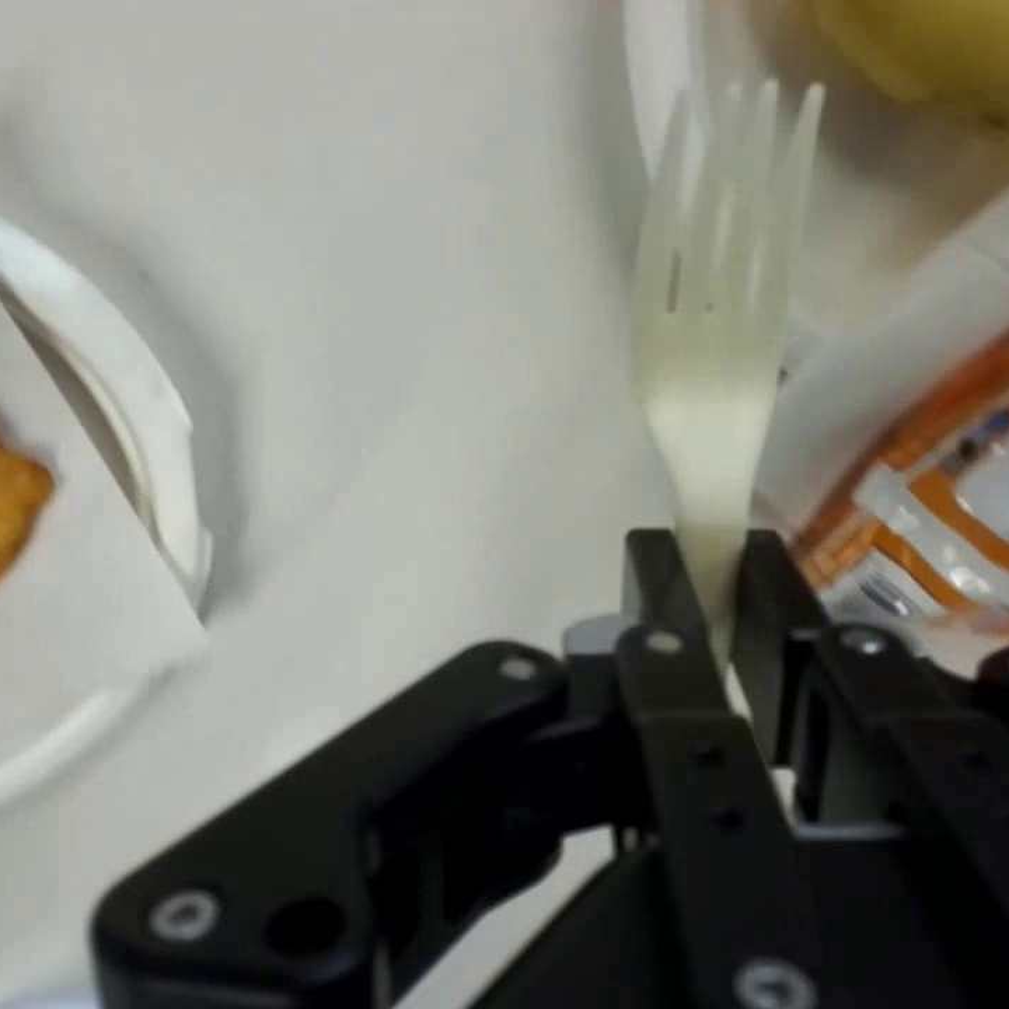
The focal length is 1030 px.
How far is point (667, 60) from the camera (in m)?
0.208
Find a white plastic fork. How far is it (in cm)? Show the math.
Position in the image: (711, 408)
Edges: (632, 353), (780, 376)
Apparent size = √((780 - 632)² + (376 - 353)²) = 150 px
Actual size ≈ 2.4 cm
Distance from the camera = focal length × actual size / apparent size = 1030 × 2.4 / 150 = 16.5 cm
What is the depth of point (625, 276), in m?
0.255
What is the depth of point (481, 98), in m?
0.221
